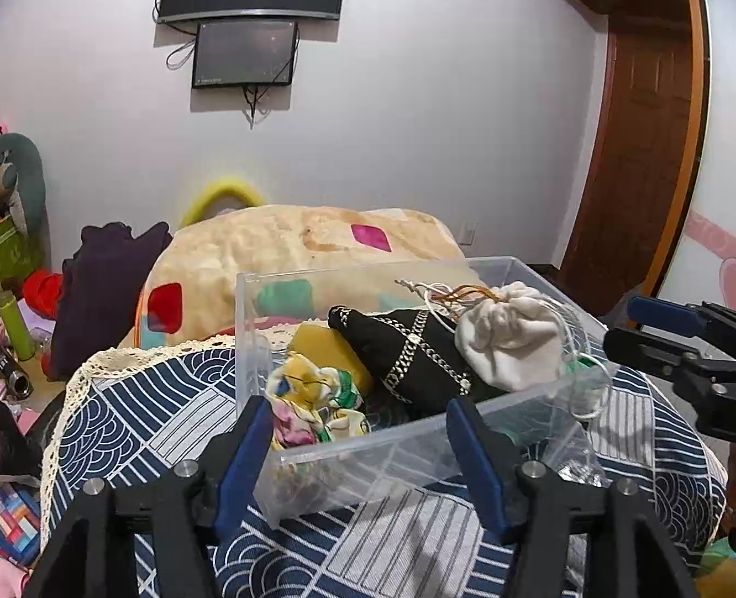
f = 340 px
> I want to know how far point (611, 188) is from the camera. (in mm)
Point (611, 188) sits about 1640 mm away.
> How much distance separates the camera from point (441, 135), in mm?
1501 mm from the camera.
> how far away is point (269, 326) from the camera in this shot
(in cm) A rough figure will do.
Roughly 26 cm.
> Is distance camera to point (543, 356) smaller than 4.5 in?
no
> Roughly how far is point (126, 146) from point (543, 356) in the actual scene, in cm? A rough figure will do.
Close to 154 cm.
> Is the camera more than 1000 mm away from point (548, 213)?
yes
